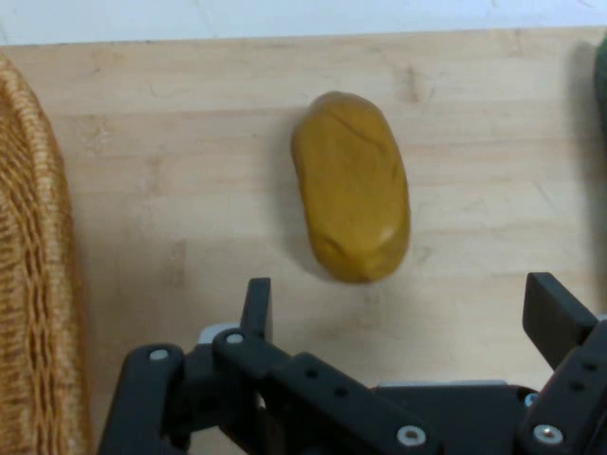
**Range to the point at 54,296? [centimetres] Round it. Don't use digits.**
Twenty-one centimetres.

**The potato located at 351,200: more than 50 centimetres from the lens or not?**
No.

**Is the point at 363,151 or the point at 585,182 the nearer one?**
The point at 363,151.

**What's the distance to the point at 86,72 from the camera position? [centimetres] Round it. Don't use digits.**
Thirty-three centimetres.

